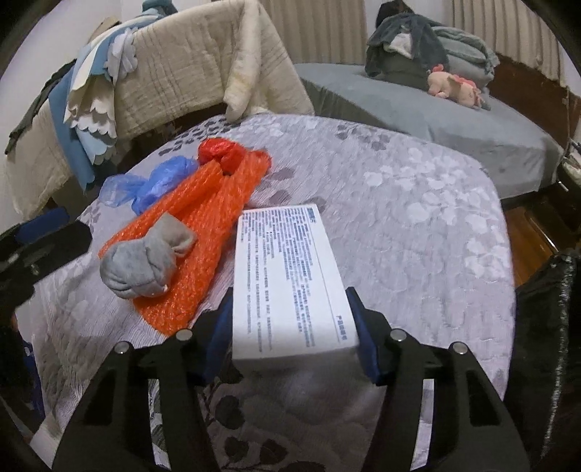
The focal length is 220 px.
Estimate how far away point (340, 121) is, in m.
0.322
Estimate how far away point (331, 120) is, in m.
0.328
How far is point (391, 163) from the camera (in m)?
0.238
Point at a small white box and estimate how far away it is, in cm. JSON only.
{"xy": [291, 313], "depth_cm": 9.7}
